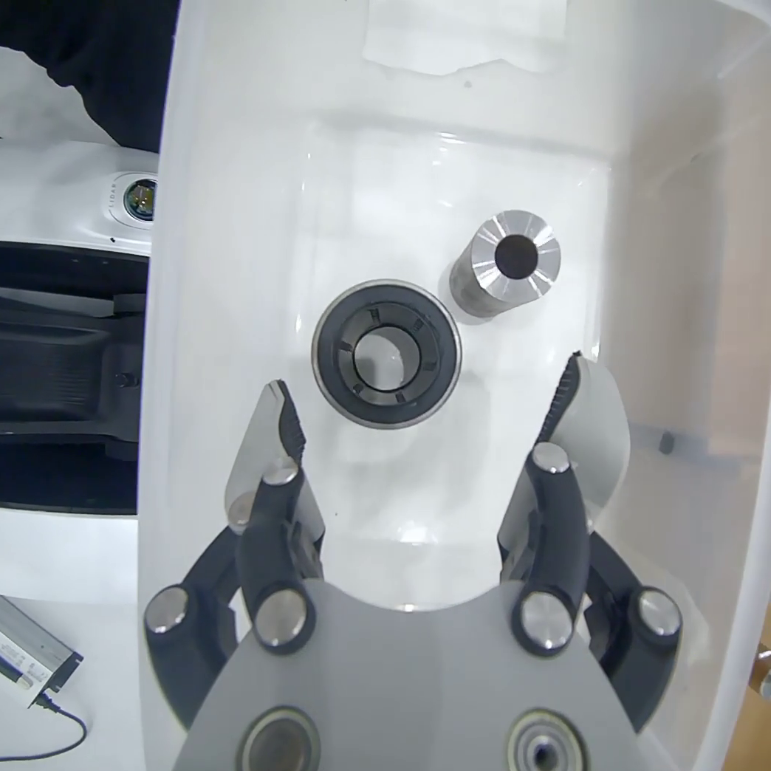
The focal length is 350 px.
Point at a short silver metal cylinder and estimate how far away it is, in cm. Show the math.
Location: (504, 264)
Endpoints: (487, 220), (518, 305)
Size in the image = √((518 − 487)² + (305 − 220)²) = 90 px
Real size ≈ 3.6 cm
Distance from the camera = focal length × real size ÷ size in the image = 350 × 3.6 ÷ 90 = 14.0 cm
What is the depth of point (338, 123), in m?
0.179
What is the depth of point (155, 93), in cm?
33.4
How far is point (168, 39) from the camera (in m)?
0.306
